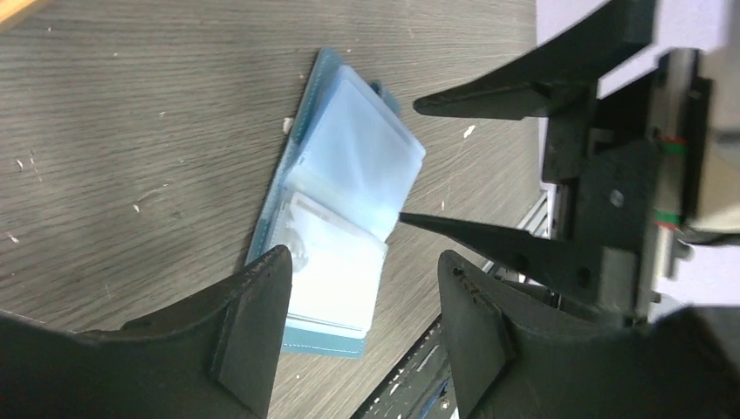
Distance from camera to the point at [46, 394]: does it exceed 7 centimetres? No.
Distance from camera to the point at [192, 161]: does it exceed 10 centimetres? Yes.
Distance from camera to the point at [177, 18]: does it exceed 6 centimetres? Yes.
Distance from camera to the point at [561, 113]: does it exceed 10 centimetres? Yes.
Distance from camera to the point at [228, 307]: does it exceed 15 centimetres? No.
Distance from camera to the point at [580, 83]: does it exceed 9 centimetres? Yes.
